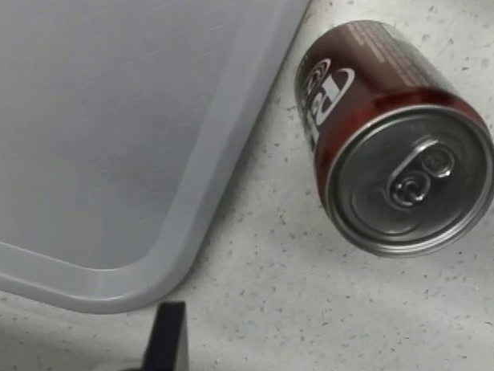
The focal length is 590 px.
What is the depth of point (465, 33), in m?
0.259
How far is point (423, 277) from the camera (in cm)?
33.6
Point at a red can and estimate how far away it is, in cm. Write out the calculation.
Position in the image: (393, 146)
Opposite edges: (314, 156), (479, 114)
Apparent size = √((479 - 314)² + (156 - 114)²) = 170 px
Actual size ≈ 5.1 cm
Distance = focal length × actual size / apparent size = 590 × 5.1 / 170 = 17.7 cm
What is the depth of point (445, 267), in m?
0.332
